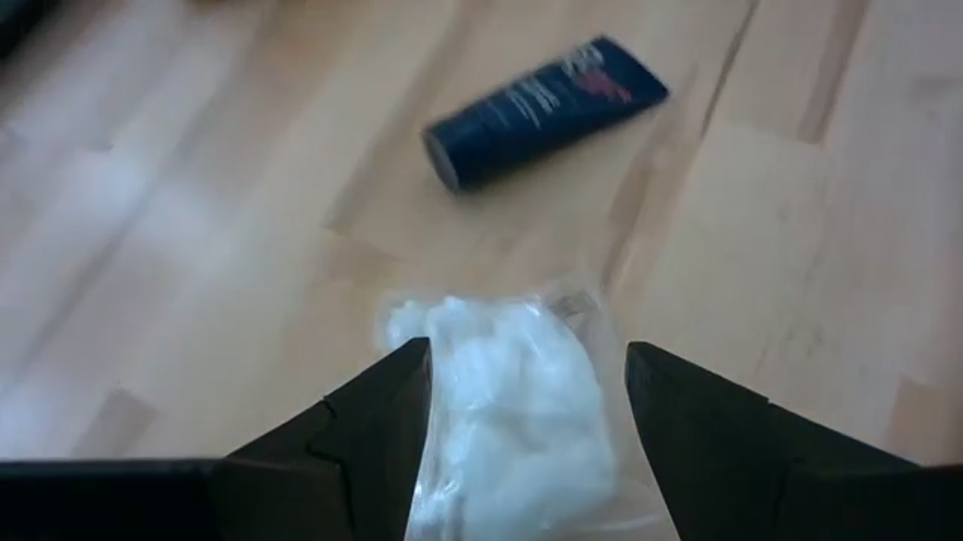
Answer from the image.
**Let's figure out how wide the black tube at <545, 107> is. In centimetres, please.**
I'd put it at 3.3 cm.

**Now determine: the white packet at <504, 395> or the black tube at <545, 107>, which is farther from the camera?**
The black tube.

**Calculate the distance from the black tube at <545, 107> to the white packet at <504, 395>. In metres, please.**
Roughly 0.111 m.

